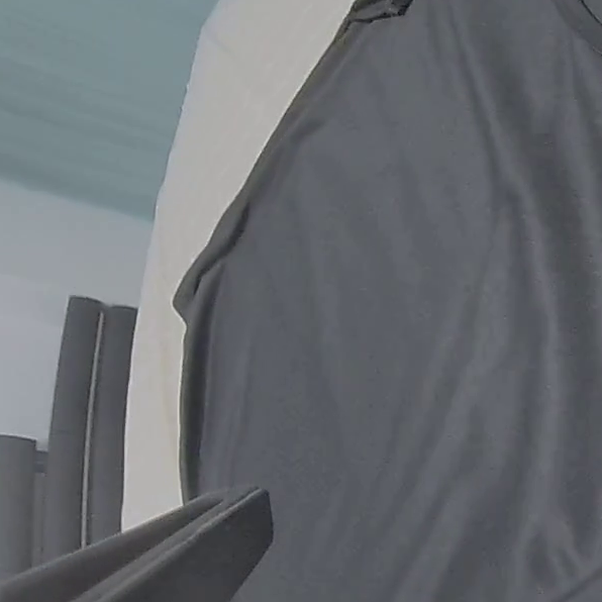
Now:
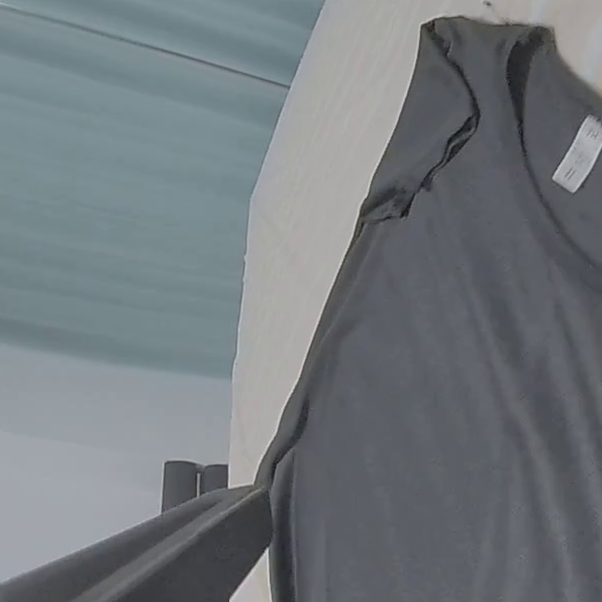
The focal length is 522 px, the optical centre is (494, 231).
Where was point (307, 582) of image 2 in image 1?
[221, 395]
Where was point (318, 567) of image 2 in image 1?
[237, 376]
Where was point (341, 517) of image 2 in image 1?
[274, 317]
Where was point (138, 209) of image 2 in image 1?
[83, 24]
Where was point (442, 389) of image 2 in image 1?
[423, 170]
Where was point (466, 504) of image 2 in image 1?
[433, 280]
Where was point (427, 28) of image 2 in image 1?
out of view
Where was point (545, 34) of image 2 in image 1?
out of view
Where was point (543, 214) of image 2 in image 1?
out of view
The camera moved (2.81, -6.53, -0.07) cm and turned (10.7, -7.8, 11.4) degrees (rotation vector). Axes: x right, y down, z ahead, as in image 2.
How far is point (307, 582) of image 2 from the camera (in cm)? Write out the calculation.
Same point in image 1: (221, 395)
Lens distortion: too large to triangulate
Depth by eye ~ 42.6 cm
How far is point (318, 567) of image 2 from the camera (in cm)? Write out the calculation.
Same point in image 1: (237, 376)
Lens distortion: too large to triangulate
Depth by eye ~ 40.6 cm
